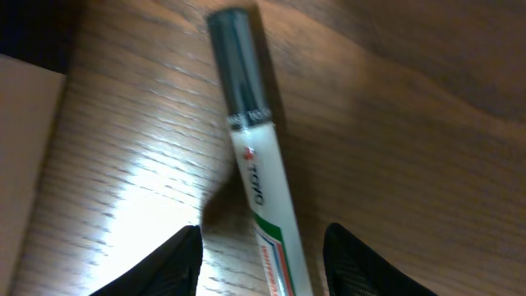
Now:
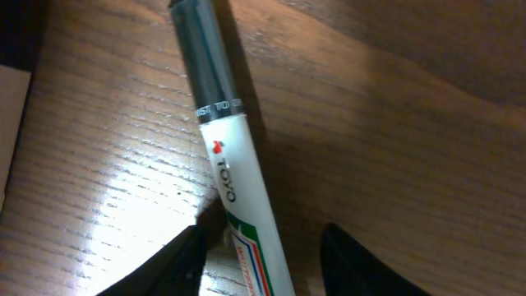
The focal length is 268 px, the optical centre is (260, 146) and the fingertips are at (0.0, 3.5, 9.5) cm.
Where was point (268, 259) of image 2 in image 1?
[290, 257]
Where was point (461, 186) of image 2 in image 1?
[464, 192]
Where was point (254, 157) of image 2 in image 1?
[281, 165]
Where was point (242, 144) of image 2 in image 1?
[271, 152]
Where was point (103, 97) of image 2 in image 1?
[134, 100]
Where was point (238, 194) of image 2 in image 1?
[266, 198]
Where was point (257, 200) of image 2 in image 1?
[283, 203]
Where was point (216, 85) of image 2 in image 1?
[250, 95]
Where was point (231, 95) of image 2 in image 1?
[262, 105]
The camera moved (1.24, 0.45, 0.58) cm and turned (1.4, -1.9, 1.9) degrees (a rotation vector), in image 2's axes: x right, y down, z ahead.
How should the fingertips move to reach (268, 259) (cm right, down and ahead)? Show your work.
Match in image 1: (290, 257)
Lens distortion: small
Corrected for the turn = (290, 257) rotated by (-1.4, 1.9, -1.9) degrees = (303, 264)
Parallax in x = 303 - 268 = 35 px
Pixels from centre = 303 - 260 = 43 px
Depth = (focal length * move right - pixels from centre * move ahead) / parallax = (268 * 1.24 - 43 * 0.58) / 35 = (332.32 - 24.94) / 35 = 307.38 / 35 = 8.8 cm
Right of the camera = (x - centre x) * depth / focal length = (268 - 260) * 8.8 / 268 = 0.3 cm
Down from the camera = (y - centre y) * depth / focal length = (259 - 146) * 8.8 / 268 = 3.7 cm
From the fingertips = (right, down, depth) - fingertips = (0.3, 3.7, 8.8) - (0.0, 3.5, 9.5) = (0.3, 0.2, -0.7) cm
Is that point where the fingertips would close? yes
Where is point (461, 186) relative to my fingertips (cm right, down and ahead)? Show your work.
Match in image 1: (464, 192)
Lens distortion: small
Corrected for the turn = (464, 192) rotated by (-1.4, 1.9, -1.9) degrees = (481, 193)
Parallax in x = 481 - 461 = 20 px
Pixels from centre = 481 - 260 = 221 px
Depth = (focal length * move right - pixels from centre * move ahead) / parallax = (268 * 1.24 - 221 * 0.58) / 20 = (332.32 - 128.18) / 20 = 204.14 / 20 = 10.2 cm
Right of the camera ~ 7.8 cm
Down from the camera ~ 1.5 cm
From the fingertips = (right, down, depth) - fingertips = (7.8, 1.5, 10.2) - (0.0, 3.5, 9.5) = (7.8, -2.0, 0.7) cm
Is that point where the fingertips would close? no
